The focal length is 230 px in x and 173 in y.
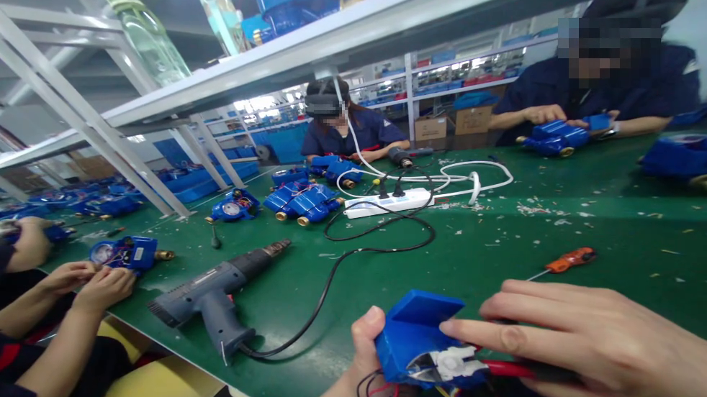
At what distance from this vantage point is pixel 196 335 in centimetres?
31.3

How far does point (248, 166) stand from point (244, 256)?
1.15 meters

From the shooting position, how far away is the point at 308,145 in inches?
53.83

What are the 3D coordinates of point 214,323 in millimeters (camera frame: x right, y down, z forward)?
(-208, 248, 293)

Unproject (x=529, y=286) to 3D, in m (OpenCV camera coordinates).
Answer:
(0.116, 0.078, 0.154)

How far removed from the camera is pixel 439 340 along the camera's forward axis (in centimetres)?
15.1

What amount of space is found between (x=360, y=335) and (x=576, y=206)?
612 mm

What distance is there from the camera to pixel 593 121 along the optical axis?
824 mm

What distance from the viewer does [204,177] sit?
1.37 m

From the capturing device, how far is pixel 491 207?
1.888ft

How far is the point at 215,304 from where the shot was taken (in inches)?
12.88

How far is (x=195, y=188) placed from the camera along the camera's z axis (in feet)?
3.81

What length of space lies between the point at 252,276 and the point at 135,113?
26.73 inches

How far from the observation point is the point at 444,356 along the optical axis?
0.12m

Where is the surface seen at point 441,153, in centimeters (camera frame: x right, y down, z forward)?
(37.5, -24.9, 109.2)

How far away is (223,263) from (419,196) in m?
0.52

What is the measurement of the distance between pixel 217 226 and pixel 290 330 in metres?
0.59

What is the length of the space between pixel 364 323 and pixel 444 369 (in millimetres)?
56
